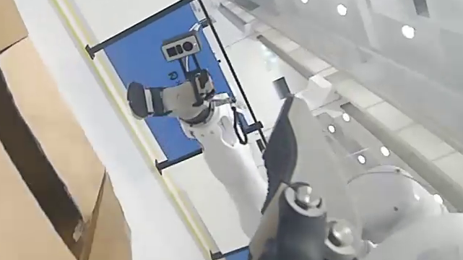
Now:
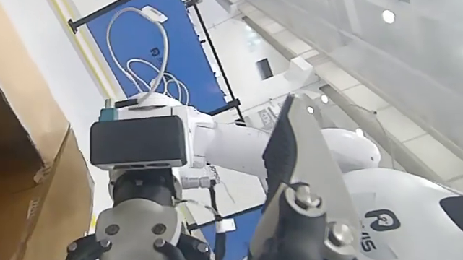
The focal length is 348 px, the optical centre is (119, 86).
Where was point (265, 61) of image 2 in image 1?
[282, 80]
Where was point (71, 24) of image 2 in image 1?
[89, 49]
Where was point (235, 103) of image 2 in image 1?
[257, 126]
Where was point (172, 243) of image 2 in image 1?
out of view
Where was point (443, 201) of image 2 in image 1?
out of view
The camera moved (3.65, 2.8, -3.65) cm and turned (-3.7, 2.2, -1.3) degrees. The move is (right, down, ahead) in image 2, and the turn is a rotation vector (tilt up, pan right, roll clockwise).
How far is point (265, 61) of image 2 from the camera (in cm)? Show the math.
In image 1: (282, 80)
Lens distortion: small
With the camera's turn undone = (282, 80) rotated by (3.7, -2.2, 1.3) degrees = (267, 61)
Shift in x = 267 - 265 = 2 px, too small to triangulate
Depth by eye ≈ 681.3 cm
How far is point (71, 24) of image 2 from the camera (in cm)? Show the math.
In image 1: (89, 49)
Lens distortion: small
With the camera's turn undone = (89, 49) rotated by (3.7, -2.2, 1.3) degrees = (76, 25)
Shift in x = 76 - 71 = 5 px, too small to triangulate
Depth by eye ≈ 323.7 cm
